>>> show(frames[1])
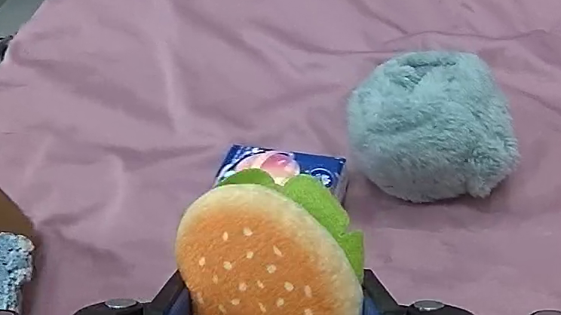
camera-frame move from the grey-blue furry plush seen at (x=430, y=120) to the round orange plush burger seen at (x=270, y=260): 0.075 metres to the left, 0.034 metres down and 0.148 metres back
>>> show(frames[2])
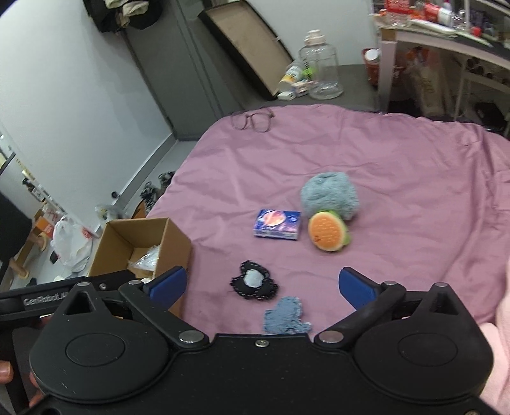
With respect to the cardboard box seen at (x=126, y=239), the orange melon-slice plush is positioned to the right in the frame.
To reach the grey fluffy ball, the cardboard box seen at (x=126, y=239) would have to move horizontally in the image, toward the right.
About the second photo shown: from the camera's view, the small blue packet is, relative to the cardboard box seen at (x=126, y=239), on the right.
